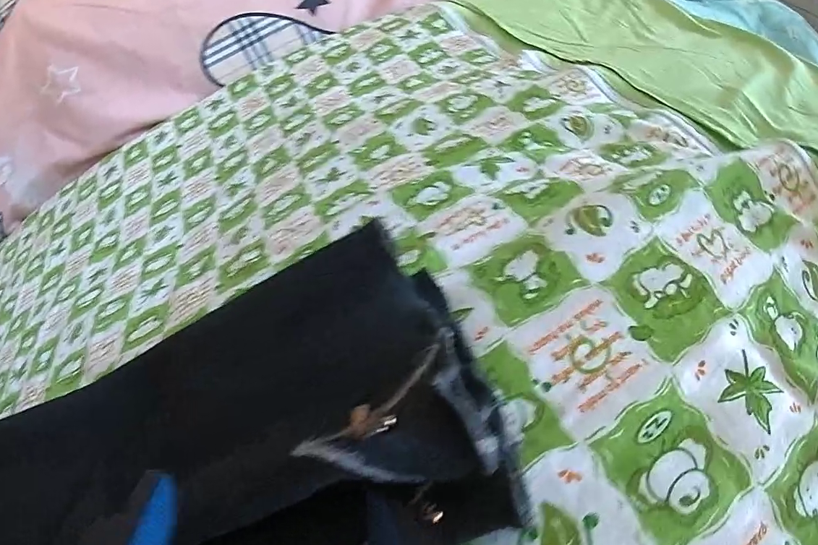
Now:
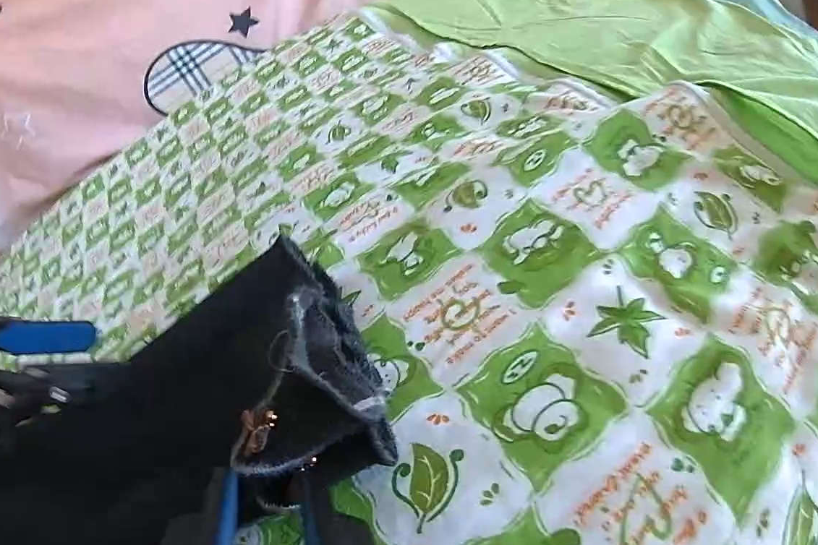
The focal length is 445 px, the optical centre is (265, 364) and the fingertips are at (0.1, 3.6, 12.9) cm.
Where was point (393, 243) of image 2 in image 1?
[508, 260]
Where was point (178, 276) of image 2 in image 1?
[233, 258]
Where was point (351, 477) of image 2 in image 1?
[469, 534]
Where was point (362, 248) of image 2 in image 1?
[470, 259]
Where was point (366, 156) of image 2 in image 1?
[457, 156]
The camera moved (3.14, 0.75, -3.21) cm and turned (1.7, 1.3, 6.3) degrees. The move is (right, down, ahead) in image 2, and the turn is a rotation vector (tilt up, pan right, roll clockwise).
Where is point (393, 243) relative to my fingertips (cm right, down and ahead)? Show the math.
Same point in image 1: (508, 260)
Lens distortion: too large to triangulate
Estimated depth ≈ 19.4 cm
Right of the camera ≈ 5.9 cm
Down from the camera ≈ -5.6 cm
From the fingertips = (right, down, depth) - fingertips = (5.9, -5.6, 19.4) - (0.1, 3.6, 12.9) = (5.8, -9.2, 6.5) cm
Between the fingers? no
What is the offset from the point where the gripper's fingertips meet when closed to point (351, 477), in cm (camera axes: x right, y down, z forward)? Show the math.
Same point in image 1: (469, 534)
Lens distortion: too large to triangulate
Estimated depth ≈ 14.0 cm
Right of the camera ≈ 2.8 cm
Down from the camera ≈ 3.7 cm
From the fingertips = (right, down, depth) - fingertips = (2.8, 3.7, 14.0) - (0.1, 3.6, 12.9) = (2.7, 0.1, 1.1) cm
Between the fingers? maybe
